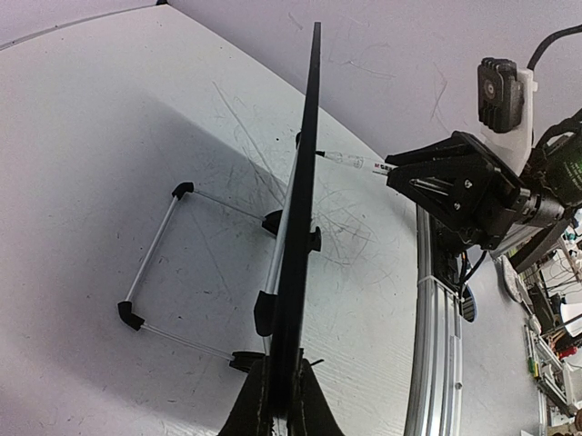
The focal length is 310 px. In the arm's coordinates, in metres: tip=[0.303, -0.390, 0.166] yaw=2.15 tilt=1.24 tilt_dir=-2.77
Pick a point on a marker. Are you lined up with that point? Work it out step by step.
Marker: pixel (375, 168)
Where the gripper would land, going straight down: (176, 401)
Offset right in the picture ≈ 0.077 m
Offset up in the picture ≈ 0.149 m
Picture right, in the arm's axes = (cos(yaw), sin(yaw)) = (cos(2.15), sin(2.15)) = (-0.547, 0.837)
Picture up, in the arm's axes = (-sin(yaw), cos(yaw)) = (-0.837, -0.547)
Move = offset right × picture right + offset up × picture up = 0.077 × (-0.547, 0.837) + 0.149 × (-0.837, -0.547) = (-0.167, -0.017) m
New position = tip + move = (0.303, -0.390) + (-0.167, -0.017) = (0.136, -0.407) m
Length of the move = √((-0.167)² + (-0.017)²) = 0.168 m
Lined up (within 0.02 m)? 0.168 ≥ 0.02, so no
